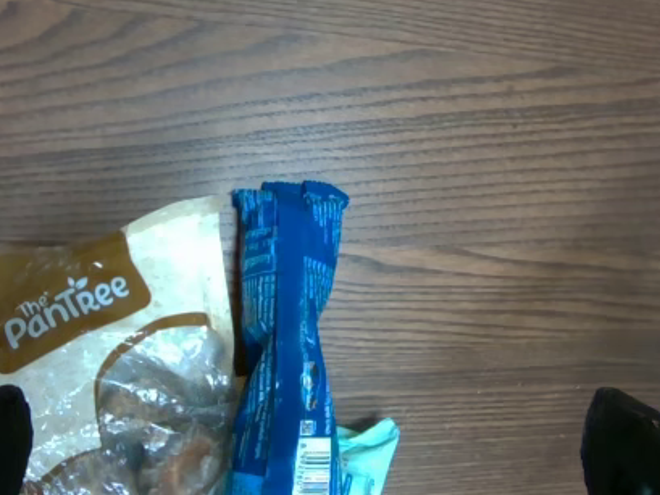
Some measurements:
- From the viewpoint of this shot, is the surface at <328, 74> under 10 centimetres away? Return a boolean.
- False
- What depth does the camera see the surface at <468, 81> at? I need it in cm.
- Roughly 32.5 centimetres.
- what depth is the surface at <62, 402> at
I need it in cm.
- Roughly 21.5 centimetres.
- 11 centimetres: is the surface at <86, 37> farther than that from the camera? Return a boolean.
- True
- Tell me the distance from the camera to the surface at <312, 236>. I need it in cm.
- Roughly 25.5 centimetres.
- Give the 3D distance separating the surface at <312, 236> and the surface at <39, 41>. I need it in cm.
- Roughly 17.0 centimetres.
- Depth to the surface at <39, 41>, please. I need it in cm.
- Roughly 25.3 centimetres.
